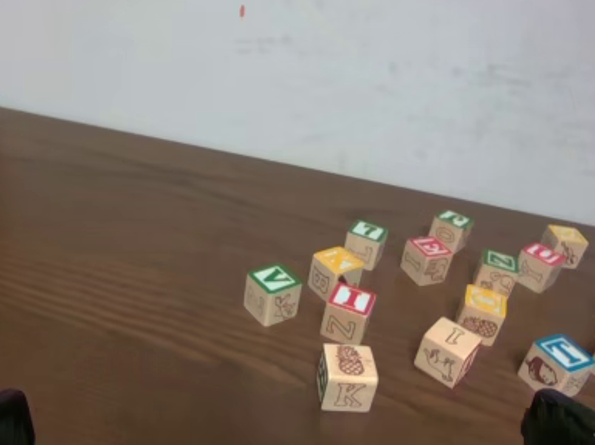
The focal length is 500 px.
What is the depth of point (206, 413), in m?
0.30
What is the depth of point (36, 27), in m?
0.62
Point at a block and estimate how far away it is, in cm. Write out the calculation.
Position in the image: (348, 366)
Opposite edges: (345, 410), (349, 345)
Size in pixels = sqrt((349 - 345)^2 + (410 - 345)^2) = 65 px
Physical size ≈ 3.9 cm
Distance = focal length * physical size / size in pixels = 500 * 3.9 / 65 = 30.0 cm
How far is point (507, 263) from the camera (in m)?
0.42
